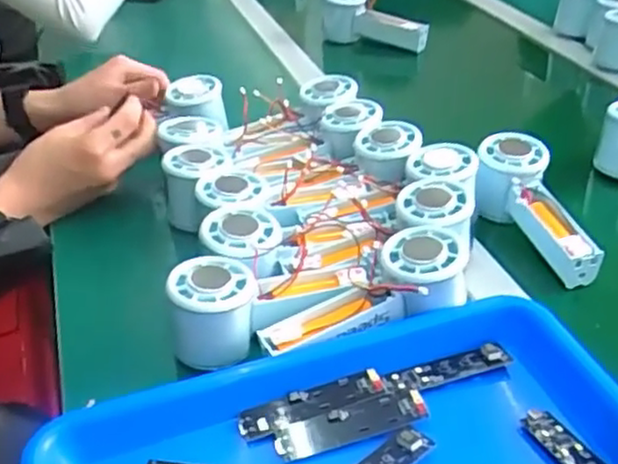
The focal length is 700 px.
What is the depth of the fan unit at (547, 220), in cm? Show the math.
Edges: (489, 135), (572, 290)
Real size ≈ 14.4 cm
Size in the image = √((572 − 489)² + (290 − 135)²) = 176 px
Distance from the camera = focal length × real size / size in the image = 700 × 14.4 / 176 = 57.3 cm
